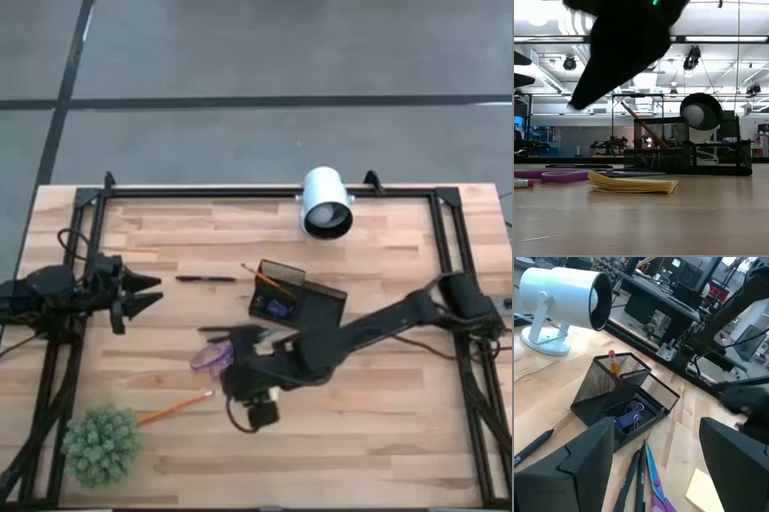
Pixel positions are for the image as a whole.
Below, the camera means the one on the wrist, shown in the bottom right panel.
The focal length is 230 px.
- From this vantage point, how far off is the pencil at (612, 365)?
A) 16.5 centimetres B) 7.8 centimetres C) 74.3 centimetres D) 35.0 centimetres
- D
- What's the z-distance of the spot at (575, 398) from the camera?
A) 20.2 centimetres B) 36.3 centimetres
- B
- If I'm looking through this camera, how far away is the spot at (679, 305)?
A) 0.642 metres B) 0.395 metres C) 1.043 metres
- C
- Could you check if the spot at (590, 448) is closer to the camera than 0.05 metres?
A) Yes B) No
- B
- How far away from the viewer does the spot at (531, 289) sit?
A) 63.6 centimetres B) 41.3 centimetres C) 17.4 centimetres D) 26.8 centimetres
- B
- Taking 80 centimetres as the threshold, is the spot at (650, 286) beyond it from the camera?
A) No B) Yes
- B
